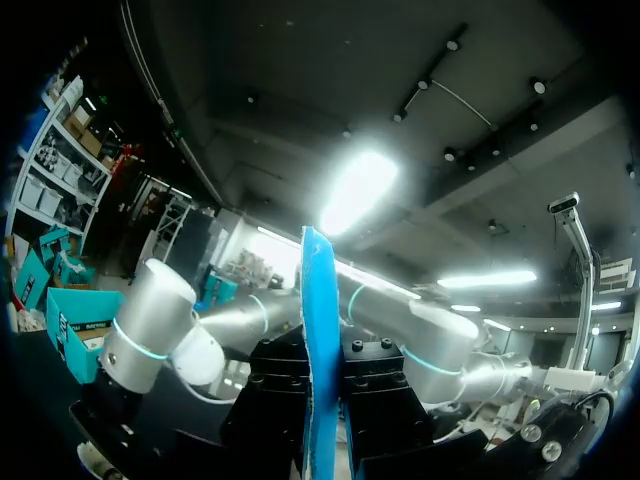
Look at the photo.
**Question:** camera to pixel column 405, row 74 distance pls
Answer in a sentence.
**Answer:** Pixel column 405, row 74 has a depth from the camera of 4.6 feet.

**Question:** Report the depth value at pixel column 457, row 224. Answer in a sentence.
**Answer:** Seen from the camera, pixel column 457, row 224 lies at a depth of 10.1 feet.

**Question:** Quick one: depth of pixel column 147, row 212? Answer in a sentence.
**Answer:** Along the camera's viewing axis, pixel column 147, row 212 is 11.0 feet out.

